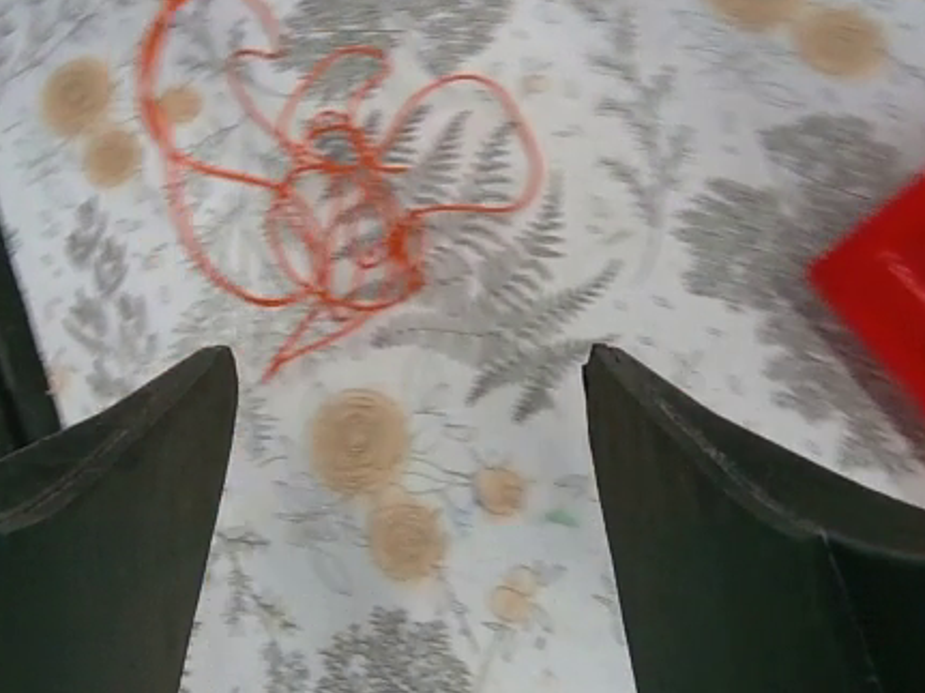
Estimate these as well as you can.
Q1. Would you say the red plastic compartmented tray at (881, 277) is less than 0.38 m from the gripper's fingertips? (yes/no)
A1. yes

